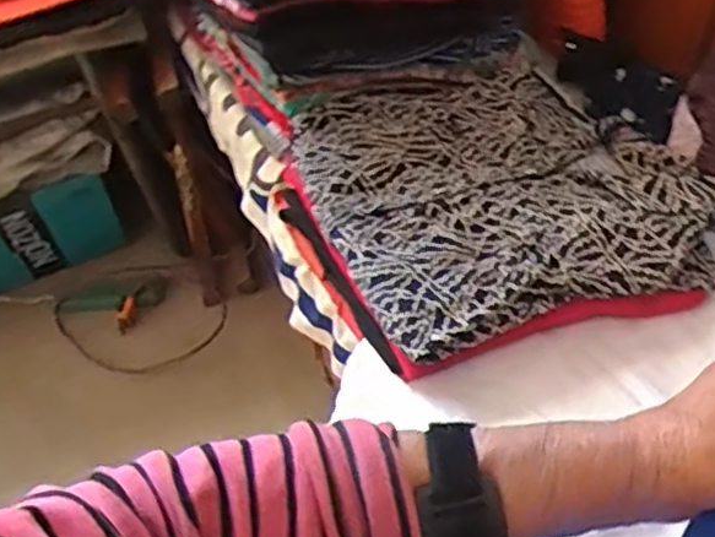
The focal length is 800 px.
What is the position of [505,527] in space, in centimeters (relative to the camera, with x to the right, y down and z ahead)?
(6.2, 10.9, 33.0)

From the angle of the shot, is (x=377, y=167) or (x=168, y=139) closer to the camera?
(x=377, y=167)

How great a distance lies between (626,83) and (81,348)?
86.8 cm

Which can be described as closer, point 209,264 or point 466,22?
point 466,22

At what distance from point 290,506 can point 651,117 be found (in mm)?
672

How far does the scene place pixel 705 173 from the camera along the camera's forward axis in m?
0.724

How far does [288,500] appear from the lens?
318mm

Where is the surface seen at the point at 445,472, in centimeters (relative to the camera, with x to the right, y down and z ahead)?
(3.7, 8.5, 33.0)

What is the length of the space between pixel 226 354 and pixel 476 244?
24.78 inches

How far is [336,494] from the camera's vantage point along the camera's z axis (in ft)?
1.062

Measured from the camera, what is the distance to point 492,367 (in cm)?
63.1

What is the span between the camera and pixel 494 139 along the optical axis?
2.569 feet

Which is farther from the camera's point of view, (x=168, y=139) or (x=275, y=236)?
(x=168, y=139)

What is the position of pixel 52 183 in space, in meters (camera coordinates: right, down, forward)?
(-0.482, -0.134, 1.292)

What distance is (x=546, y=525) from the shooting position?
33.4 cm

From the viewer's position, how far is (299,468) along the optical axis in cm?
32.3

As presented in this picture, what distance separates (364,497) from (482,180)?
45.3 cm

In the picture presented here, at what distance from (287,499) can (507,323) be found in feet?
1.102

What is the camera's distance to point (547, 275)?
24.36 inches

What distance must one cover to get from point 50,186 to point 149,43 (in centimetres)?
33.6

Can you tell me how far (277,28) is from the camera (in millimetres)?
731

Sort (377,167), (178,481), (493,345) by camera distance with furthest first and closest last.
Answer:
(377,167)
(493,345)
(178,481)

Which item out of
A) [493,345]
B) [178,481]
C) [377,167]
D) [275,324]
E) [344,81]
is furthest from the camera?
[275,324]
